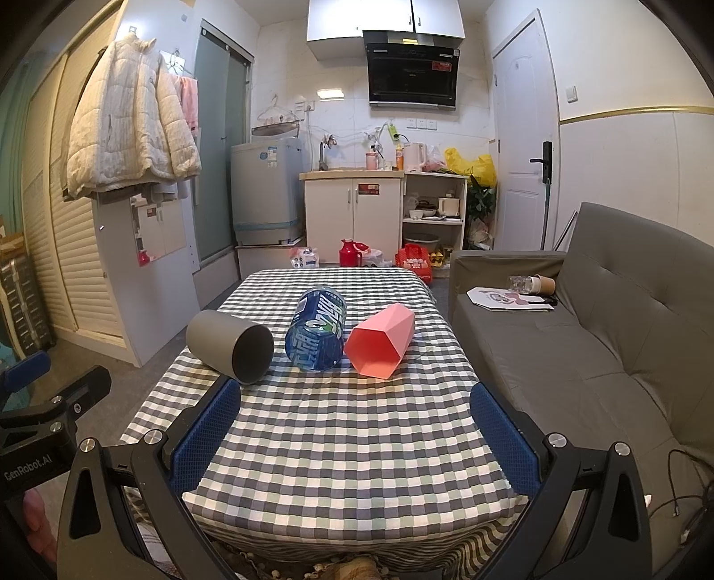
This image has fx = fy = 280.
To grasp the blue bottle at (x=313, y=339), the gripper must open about 5.8 cm.
